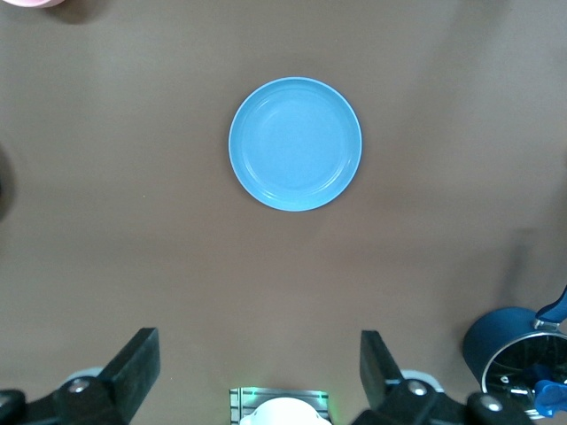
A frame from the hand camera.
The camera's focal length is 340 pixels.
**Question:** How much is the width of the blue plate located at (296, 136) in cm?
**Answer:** About 20.1 cm across.

